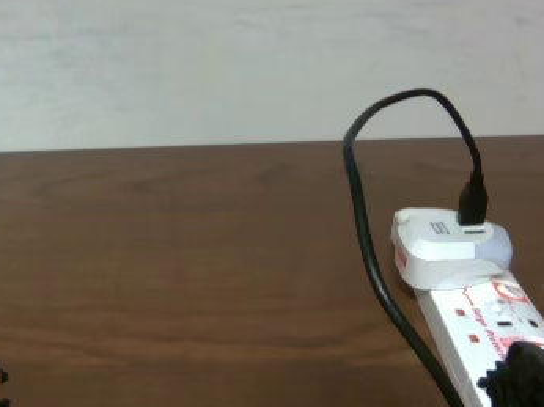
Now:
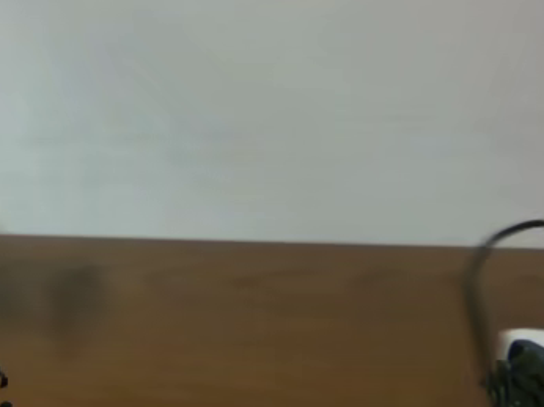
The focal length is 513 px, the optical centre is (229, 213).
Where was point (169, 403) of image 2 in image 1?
[57, 312]
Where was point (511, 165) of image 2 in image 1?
[397, 55]
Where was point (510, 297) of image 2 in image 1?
[395, 183]
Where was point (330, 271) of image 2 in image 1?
[225, 170]
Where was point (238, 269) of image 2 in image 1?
[129, 175]
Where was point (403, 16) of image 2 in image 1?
out of view
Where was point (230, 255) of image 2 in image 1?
[121, 162]
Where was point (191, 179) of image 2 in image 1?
[71, 83]
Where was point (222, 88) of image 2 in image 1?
out of view
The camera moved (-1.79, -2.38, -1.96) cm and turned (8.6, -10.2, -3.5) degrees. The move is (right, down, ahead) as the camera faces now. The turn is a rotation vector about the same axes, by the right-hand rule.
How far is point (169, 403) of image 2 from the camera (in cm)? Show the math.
Match in image 1: (57, 312)
Lens distortion: small
Without the rotation = (57, 312) rotated by (-8.6, 10.2, 3.5) degrees = (141, 381)
Shift in x = 141 - 169 = -28 px
Pixels from centre = 141 - 229 = -88 px
Depth = (focal length * move right - pixels from centre * move ahead) / shift = (513 * (-1.79) - (-88) * (-1.96)) / (-28) = (-918.27 - 172.48) / (-28) = -1090.75 / (-28) = 39.0 cm
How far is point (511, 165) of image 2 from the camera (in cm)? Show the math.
Match in image 1: (397, 55)
Lens distortion: small
Without the rotation = (397, 55) rotated by (-8.6, 10.2, 3.5) degrees = (505, 141)
Shift in y = 141 - 165 = -24 px
Pixels from centre = 141 - 213 = -72 px
Depth = (focal length * move down - pixels from centre * move ahead) / shift = (513 * (-2.38) - (-72) * (-1.96)) / (-24) = (-1220.94 - 141.12) / (-24) = -1362.06 / (-24) = 56.8 cm
